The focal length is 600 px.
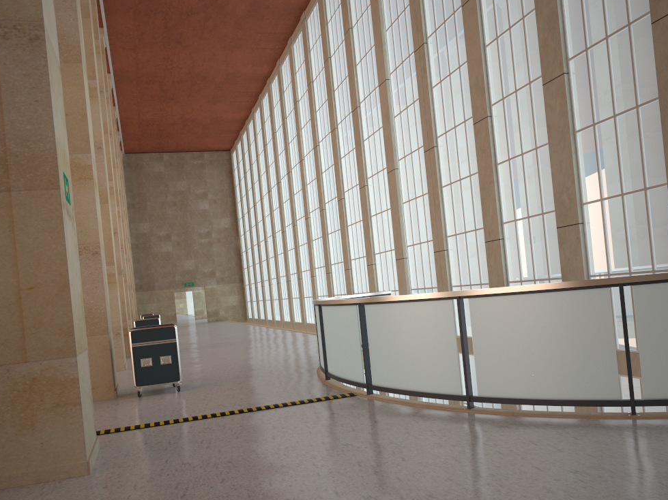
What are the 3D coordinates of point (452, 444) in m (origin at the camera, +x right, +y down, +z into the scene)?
(1.40, 2.30, 7.01)

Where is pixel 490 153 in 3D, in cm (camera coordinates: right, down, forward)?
(444, -272, 1738)

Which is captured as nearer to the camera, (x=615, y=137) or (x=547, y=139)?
(x=615, y=137)

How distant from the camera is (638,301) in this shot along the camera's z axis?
24.8 ft

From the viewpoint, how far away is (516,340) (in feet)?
27.2

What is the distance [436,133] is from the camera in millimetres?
20638

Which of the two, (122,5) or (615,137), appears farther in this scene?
(122,5)

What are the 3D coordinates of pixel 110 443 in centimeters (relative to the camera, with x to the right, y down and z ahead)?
(-334, 289, 880)

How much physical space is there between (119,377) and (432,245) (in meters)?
11.3

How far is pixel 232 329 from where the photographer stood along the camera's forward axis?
4109 cm

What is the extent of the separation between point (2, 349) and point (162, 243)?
5447 centimetres

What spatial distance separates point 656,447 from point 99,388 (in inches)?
446

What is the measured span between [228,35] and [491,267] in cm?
2477

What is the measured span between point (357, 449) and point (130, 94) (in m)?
41.7

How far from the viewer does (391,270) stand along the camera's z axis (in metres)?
25.2

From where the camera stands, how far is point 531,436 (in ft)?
23.0

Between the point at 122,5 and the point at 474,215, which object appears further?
the point at 122,5

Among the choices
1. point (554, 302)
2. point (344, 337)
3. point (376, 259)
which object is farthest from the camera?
point (376, 259)

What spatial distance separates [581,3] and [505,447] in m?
11.1

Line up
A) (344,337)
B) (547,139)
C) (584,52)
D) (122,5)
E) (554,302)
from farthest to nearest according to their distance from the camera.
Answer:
(122,5), (547,139), (584,52), (344,337), (554,302)

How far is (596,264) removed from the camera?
1382 centimetres

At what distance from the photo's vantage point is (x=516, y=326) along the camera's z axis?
829 cm

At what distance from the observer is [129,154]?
59544 millimetres
